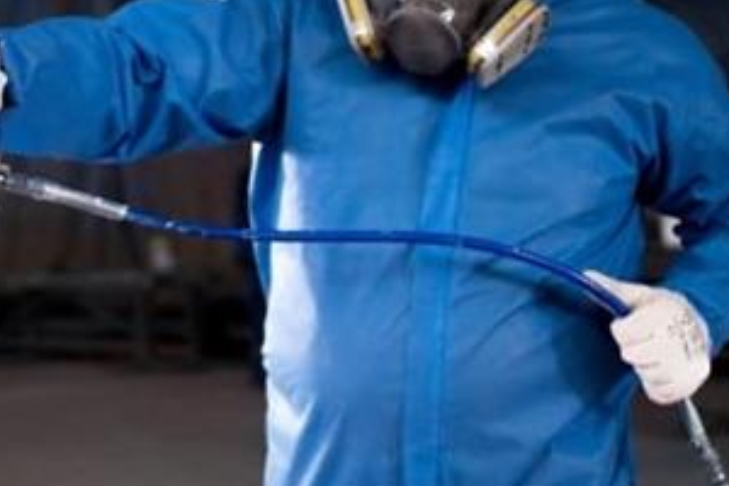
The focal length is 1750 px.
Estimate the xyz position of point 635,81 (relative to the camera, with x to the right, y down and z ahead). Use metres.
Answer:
(0.31, -0.18, 2.02)

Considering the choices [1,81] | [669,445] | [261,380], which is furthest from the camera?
[261,380]

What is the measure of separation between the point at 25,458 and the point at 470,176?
5073 millimetres

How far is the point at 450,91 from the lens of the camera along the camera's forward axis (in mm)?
1994

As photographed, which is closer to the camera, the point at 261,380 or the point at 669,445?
the point at 669,445

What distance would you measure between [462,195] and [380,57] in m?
0.19

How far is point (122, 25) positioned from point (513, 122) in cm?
45

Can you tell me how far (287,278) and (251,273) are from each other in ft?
23.0

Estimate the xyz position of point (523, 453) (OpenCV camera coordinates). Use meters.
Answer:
(0.18, 0.23, 1.95)

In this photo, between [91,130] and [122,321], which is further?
[122,321]

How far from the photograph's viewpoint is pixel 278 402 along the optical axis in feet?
6.78

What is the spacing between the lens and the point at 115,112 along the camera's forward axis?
1887 millimetres

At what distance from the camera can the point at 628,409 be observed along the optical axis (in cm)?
211

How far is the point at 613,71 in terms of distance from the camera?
2.02 m

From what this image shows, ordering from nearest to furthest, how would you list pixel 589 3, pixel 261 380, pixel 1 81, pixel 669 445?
pixel 1 81, pixel 589 3, pixel 669 445, pixel 261 380

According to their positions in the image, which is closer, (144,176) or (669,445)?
(669,445)

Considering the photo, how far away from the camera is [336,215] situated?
1960 mm

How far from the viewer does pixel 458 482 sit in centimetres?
194

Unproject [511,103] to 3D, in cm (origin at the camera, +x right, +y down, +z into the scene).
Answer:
(17, -16, 199)

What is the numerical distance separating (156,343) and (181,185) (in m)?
0.95

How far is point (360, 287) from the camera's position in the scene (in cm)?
196

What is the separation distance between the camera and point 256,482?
6111 millimetres

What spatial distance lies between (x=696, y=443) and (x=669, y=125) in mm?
380
